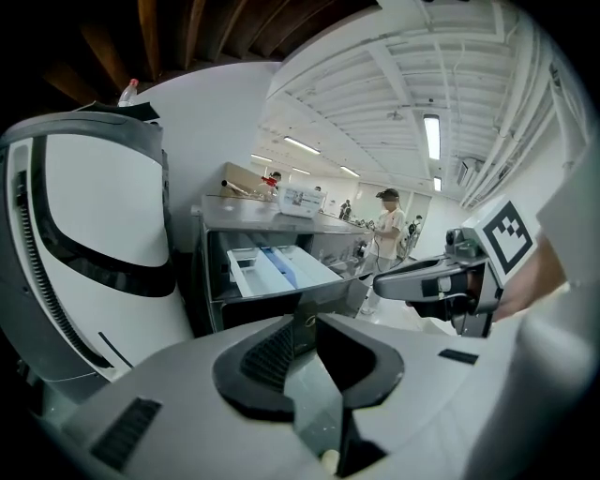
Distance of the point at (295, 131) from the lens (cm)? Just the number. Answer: 310.1
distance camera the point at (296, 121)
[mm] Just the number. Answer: 2603
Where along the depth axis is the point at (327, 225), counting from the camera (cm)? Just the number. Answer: 42.1
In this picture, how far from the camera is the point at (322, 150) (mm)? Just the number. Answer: 3969
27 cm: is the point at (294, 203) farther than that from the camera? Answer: yes
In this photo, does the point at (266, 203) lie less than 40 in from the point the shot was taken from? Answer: yes
